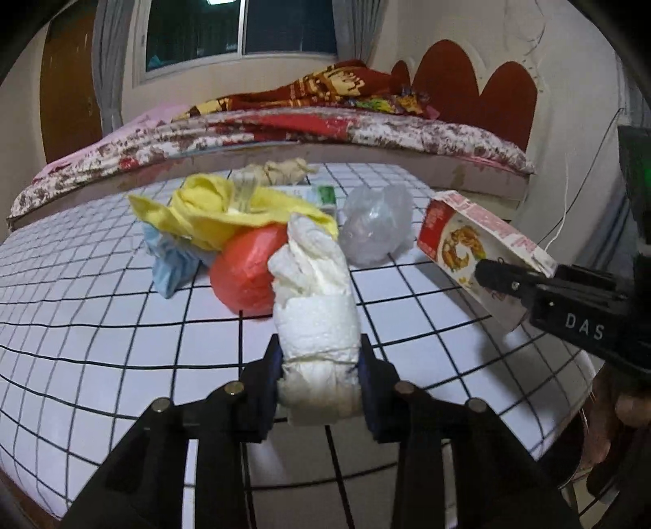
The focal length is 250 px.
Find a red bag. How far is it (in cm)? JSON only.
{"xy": [244, 277], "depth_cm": 14.6}
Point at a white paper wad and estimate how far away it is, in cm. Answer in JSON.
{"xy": [313, 300], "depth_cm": 10.2}
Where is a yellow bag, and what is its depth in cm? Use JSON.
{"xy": [211, 211], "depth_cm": 15.6}
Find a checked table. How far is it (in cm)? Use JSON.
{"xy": [122, 325], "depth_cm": 15.6}
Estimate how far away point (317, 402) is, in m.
0.090
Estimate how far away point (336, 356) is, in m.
0.098
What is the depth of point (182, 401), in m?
0.120
